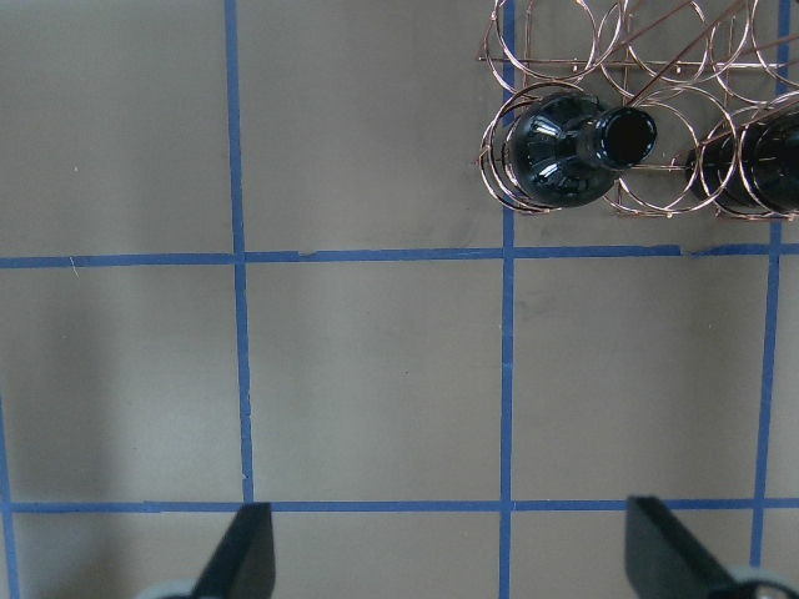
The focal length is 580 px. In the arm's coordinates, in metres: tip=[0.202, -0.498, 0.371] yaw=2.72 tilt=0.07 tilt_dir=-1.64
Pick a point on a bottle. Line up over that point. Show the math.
Bottle: at (569, 150)
Where the gripper would land: (426, 341)
Gap right in the picture ≈ 0.081 m
Gap up in the picture ≈ 0.132 m
Picture right, in the arm's axes = (cos(yaw), sin(yaw)) = (cos(2.72), sin(2.72)) = (-0.912, 0.409)
Picture up, in the arm's axes = (-sin(yaw), cos(yaw)) = (-0.409, -0.912)
Move = gap right × picture right + gap up × picture up = 0.081 × (-0.912, 0.409) + 0.132 × (-0.409, -0.912) = (-0.128, -0.087) m
New position = tip + move = (0.202, -0.498) + (-0.128, -0.087) = (0.074, -0.585) m
Length of the move = √((-0.128)² + (-0.087)²) = 0.155 m
Lined up before moving (within 0.02 m)? 0.155 ≥ 0.02, so no
